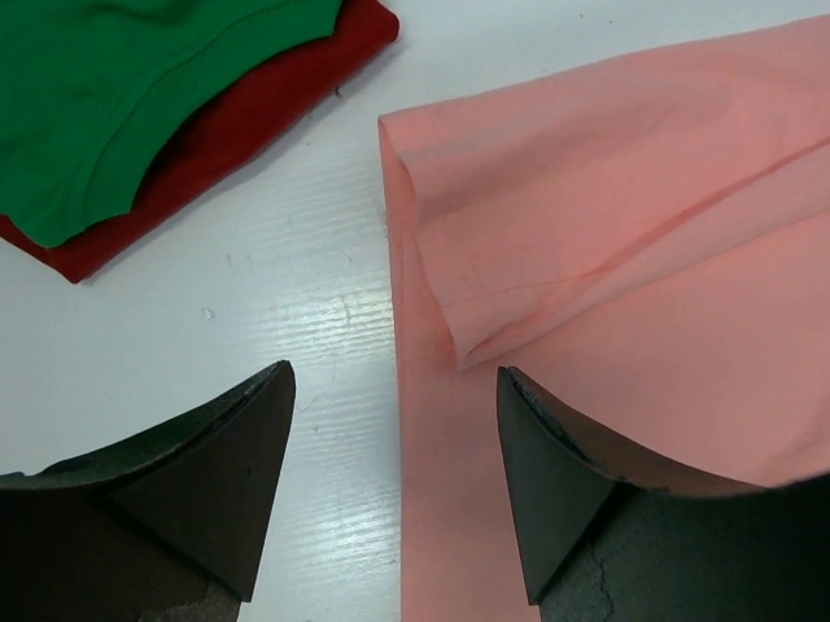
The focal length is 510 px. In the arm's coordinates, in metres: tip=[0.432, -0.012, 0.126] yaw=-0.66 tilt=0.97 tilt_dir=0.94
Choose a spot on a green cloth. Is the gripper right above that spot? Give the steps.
Green cloth: at (105, 77)
Spot straight below the gripper: (412, 368)
Gap right in the picture ≈ -0.132 m
Gap up in the picture ≈ 0.124 m
Picture right, in the arm's axes = (cos(yaw), sin(yaw)) = (cos(-0.66), sin(-0.66)) = (0.790, -0.613)
Picture up, in the arm's axes = (-sin(yaw), cos(yaw)) = (0.613, 0.790)
Move = gap right × picture right + gap up × picture up = -0.132 × (0.790, -0.613) + 0.124 × (0.613, 0.790) = (-0.028, 0.179) m
Target = tip + move = (0.432, -0.012) + (-0.028, 0.179) = (0.404, 0.167) m
Distance to move = √((-0.028)² + 0.179²) = 0.181 m
Lined up (within 0.02 m)? 0.181 ≥ 0.02, so no
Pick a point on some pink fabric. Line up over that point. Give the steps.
Pink fabric: at (610, 227)
Spot straight below the gripper: (412, 368)
Gap right in the picture ≈ 0.101 m
Gap up in the picture ≈ 0.074 m
Picture right, in the arm's axes = (cos(yaw), sin(yaw)) = (cos(-0.66), sin(-0.66)) = (0.790, -0.613)
Picture up, in the arm's axes = (-sin(yaw), cos(yaw)) = (0.613, 0.790)
Move = gap right × picture right + gap up × picture up = 0.101 × (0.790, -0.613) + 0.074 × (0.613, 0.790) = (0.125, -0.003) m
Target = tip + move = (0.432, -0.012) + (0.125, -0.003) = (0.557, -0.015) m
Distance to move = √(0.125² + (-0.003)²) = 0.125 m
Lined up before the move (within 0.02 m)? 0.125 ≥ 0.02, so no
